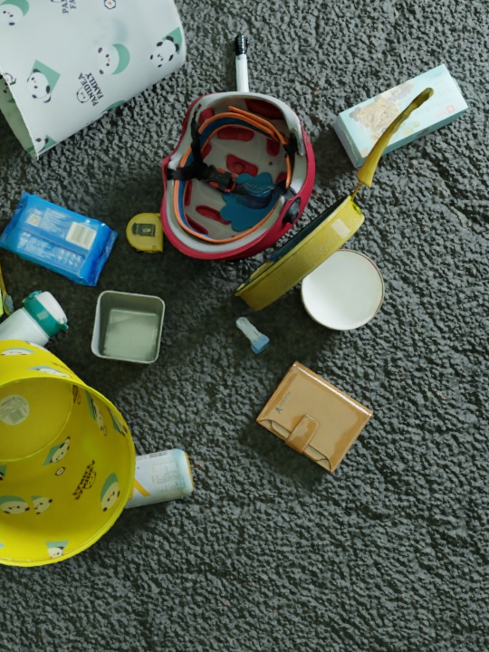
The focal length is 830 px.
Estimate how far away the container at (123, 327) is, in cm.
115.2
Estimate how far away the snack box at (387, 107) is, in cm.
119.9
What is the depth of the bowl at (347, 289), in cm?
117.1
